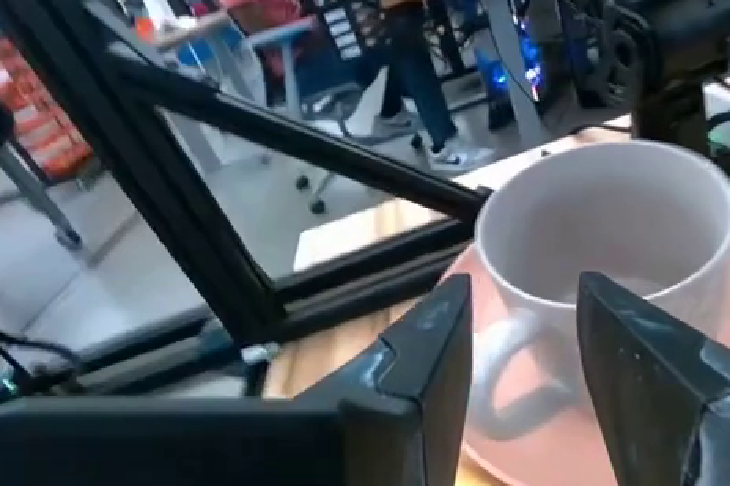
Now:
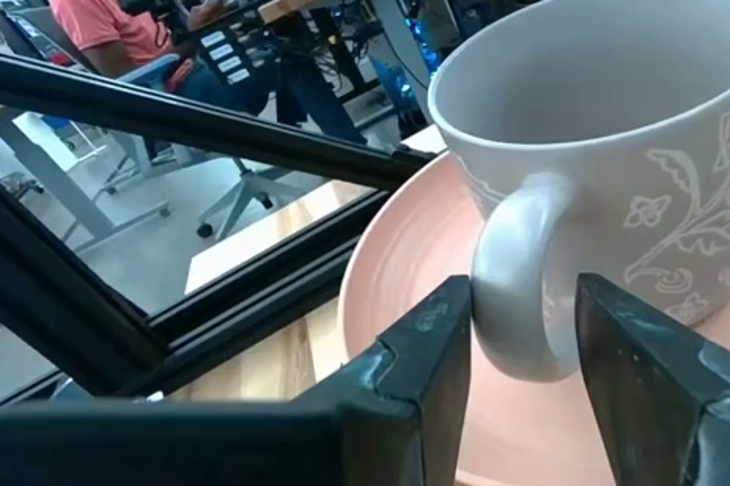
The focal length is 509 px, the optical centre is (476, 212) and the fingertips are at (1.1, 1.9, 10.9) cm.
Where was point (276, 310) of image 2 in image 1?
[370, 298]
